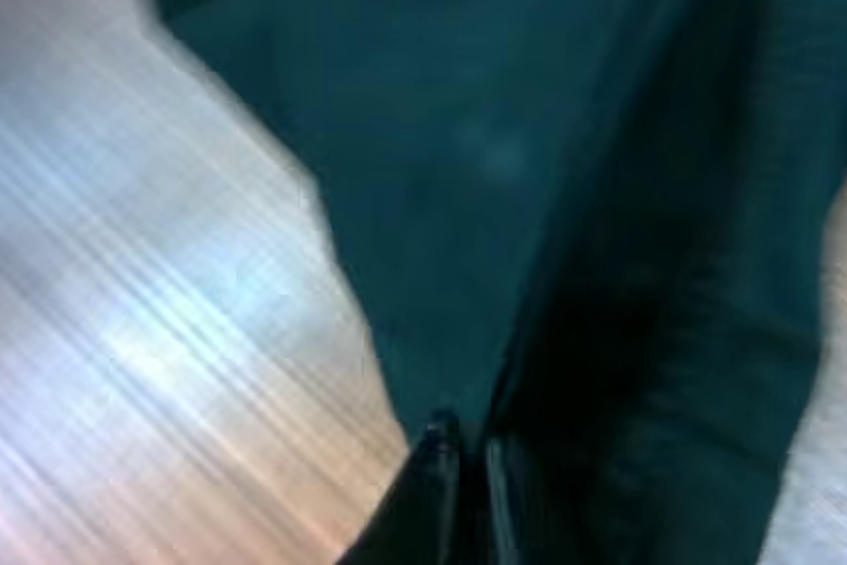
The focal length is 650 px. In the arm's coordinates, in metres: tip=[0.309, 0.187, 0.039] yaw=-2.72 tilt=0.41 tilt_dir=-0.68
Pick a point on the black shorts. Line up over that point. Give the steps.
Black shorts: pixel (531, 108)
Spot straight below the gripper: (522, 359)
Error right in the image ≈ 0.000 m
Error up in the image ≈ 0.052 m
Image right, in the arm's axes = (cos(yaw), sin(yaw)) = (cos(-2.72), sin(-2.72)) = (-0.912, -0.409)
Image up, in the arm's axes = (-sin(yaw), cos(yaw)) = (0.409, -0.912)
Move = error right · image right + error up · image up = 0.000 · (-0.912, -0.409) + 0.052 · (0.409, -0.912) = (0.021, -0.047) m
New position = tip + move = (0.309, 0.187) + (0.021, -0.047) = (0.330, 0.140) m
Length of the move = √(0.021² + (-0.047)²) = 0.051 m
Lined up to begin with (within 0.02 m)? 0.051 ≥ 0.02, so no
